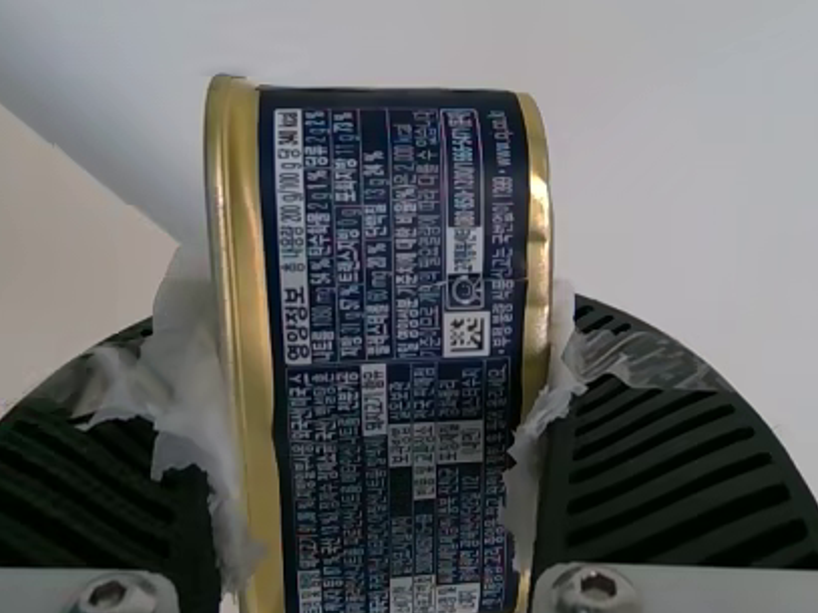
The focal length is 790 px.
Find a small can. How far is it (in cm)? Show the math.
Pixel: (380, 220)
Edge pixels: (224, 365), (547, 348)
Size in the image = √((547 - 224)² + (365 - 348)²) = 323 px
True size ≈ 4.4 cm
Distance = focal length × true size / size in the image = 790 × 4.4 / 323 = 10.8 cm
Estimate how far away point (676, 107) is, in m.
0.628
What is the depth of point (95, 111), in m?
0.604
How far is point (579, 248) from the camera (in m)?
0.734
